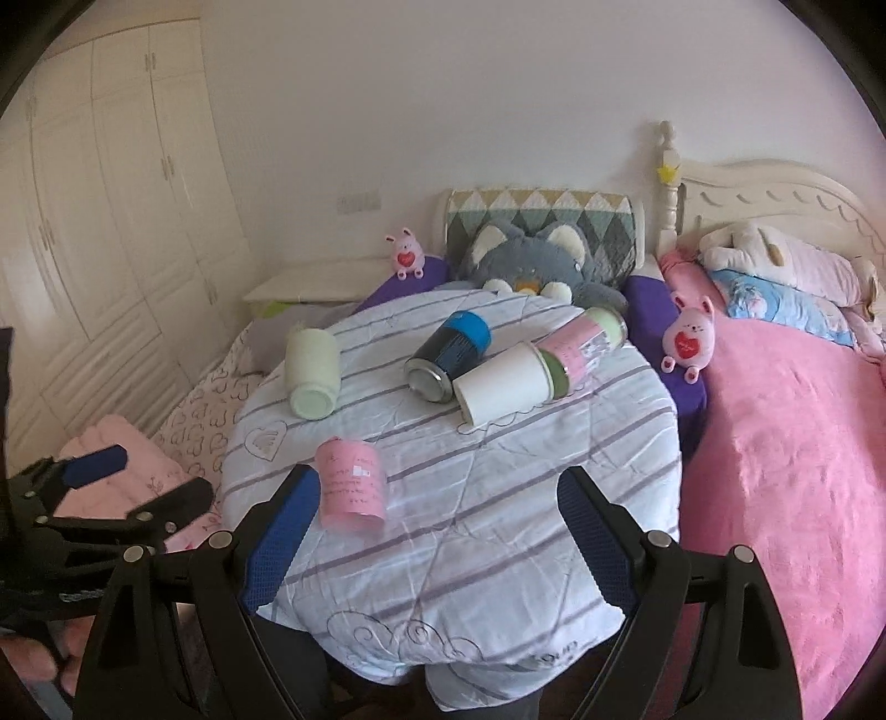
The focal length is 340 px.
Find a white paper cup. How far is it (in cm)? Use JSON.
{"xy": [512, 381], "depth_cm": 33.1}
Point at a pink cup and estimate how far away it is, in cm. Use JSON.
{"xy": [349, 466], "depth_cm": 26.7}
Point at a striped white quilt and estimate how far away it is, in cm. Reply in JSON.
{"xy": [475, 586], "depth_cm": 22.4}
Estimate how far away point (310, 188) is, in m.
1.44
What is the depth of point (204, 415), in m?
1.14
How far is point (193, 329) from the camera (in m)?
1.59
